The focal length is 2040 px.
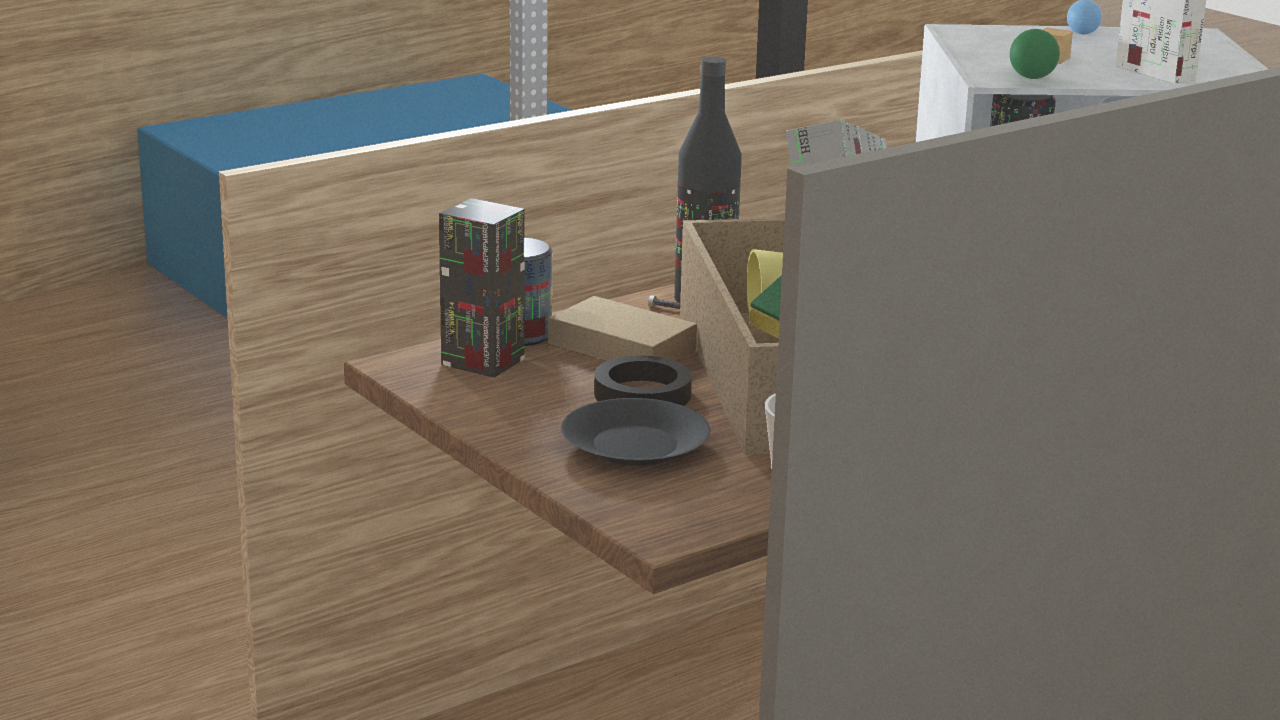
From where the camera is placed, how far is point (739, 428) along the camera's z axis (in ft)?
6.970

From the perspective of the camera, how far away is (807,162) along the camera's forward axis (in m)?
2.168

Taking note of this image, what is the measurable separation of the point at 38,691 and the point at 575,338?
1.118 m

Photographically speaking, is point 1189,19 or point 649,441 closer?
point 649,441

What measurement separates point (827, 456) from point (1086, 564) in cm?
40.0

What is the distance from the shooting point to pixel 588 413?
214.9 centimetres

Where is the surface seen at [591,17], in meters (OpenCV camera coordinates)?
(-0.129, -0.911, 5.421)

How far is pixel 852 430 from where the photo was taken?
1.691m

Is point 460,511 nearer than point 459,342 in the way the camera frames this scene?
No

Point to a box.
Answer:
(482, 286)

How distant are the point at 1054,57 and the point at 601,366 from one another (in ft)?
2.040

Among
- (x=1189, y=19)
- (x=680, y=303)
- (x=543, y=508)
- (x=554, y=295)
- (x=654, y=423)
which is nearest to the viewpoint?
(x=543, y=508)

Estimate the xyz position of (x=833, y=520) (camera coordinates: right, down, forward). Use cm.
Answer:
(16.3, 13.5, 171.3)

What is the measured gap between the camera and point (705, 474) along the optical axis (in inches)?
80.99

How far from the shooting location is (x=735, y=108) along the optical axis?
2884mm

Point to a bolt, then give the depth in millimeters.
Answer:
(664, 303), 2476 millimeters

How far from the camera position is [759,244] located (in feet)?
7.999

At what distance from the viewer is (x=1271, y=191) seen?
193.4 centimetres

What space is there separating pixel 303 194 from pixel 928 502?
104.2 cm
